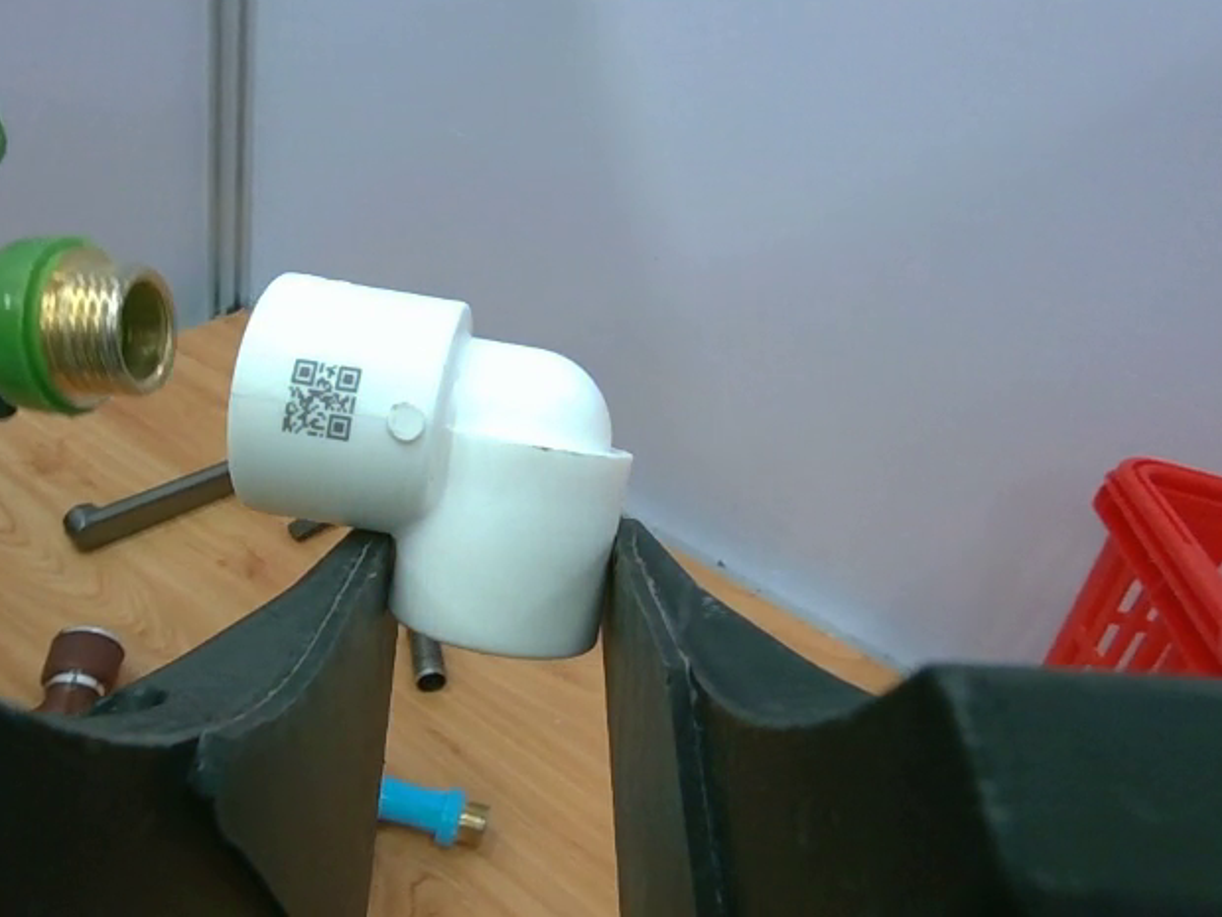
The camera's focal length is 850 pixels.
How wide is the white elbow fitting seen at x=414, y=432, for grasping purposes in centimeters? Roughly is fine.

6

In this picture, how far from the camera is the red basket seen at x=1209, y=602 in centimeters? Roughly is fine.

30

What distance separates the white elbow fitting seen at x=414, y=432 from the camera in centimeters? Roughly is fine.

11

